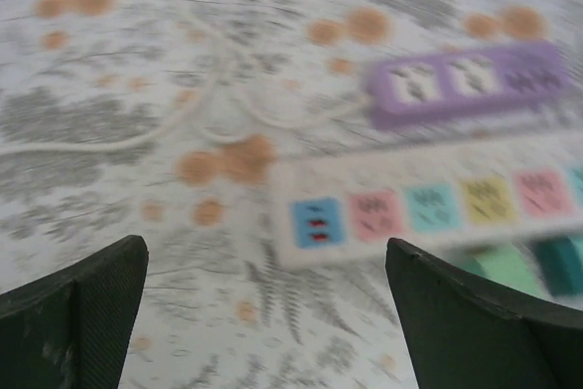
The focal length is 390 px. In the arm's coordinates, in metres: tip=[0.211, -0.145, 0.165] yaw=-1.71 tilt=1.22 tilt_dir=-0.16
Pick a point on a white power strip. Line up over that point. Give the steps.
White power strip: pixel (424, 210)
Going straight down, the gripper lands at: (255, 291)
Error right in the image ≈ 0.121 m
Error up in the image ≈ 0.054 m
Image right, in the arm's axes = (cos(yaw), sin(yaw)) = (cos(-1.71), sin(-1.71)) = (-0.139, -0.990)
Image up, in the arm's axes = (-sin(yaw), cos(yaw)) = (0.990, -0.139)
Move = error right × image right + error up × image up = 0.121 × (-0.139, -0.990) + 0.054 × (0.990, -0.139) = (0.037, -0.127) m
Goal = tip + move = (0.211, -0.145) + (0.037, -0.127) = (0.248, -0.272) m
Distance to move = √(0.037² + (-0.127)²) = 0.132 m
Lined up before the move (within 0.02 m)? 0.132 ≥ 0.02, so no
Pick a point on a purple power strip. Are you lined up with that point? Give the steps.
Purple power strip: pixel (464, 81)
Going straight down, the gripper lands at: (255, 291)
Error right in the image ≈ 0.165 m
Error up in the image ≈ 0.161 m
Image right, in the arm's axes = (cos(yaw), sin(yaw)) = (cos(-1.71), sin(-1.71)) = (-0.139, -0.990)
Image up, in the arm's axes = (-sin(yaw), cos(yaw)) = (0.990, -0.139)
Move = error right × image right + error up × image up = 0.165 × (-0.139, -0.990) + 0.161 × (0.990, -0.139) = (0.136, -0.186) m
Goal = tip + move = (0.211, -0.145) + (0.136, -0.186) = (0.347, -0.331) m
Distance to move = √(0.136² + (-0.186)²) = 0.230 m
Lined up (within 0.02 m)? 0.230 ≥ 0.02, so no
